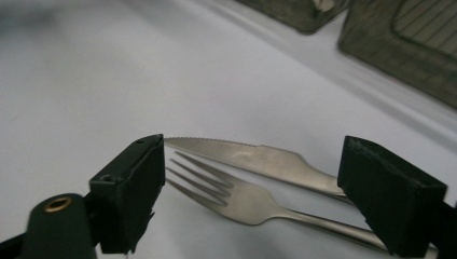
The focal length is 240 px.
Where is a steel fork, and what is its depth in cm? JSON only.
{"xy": [243, 199], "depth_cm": 13.5}
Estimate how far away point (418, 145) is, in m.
0.142
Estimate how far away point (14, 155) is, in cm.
17.3
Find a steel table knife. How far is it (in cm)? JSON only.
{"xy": [259, 159], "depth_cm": 14.8}
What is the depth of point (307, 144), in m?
0.151
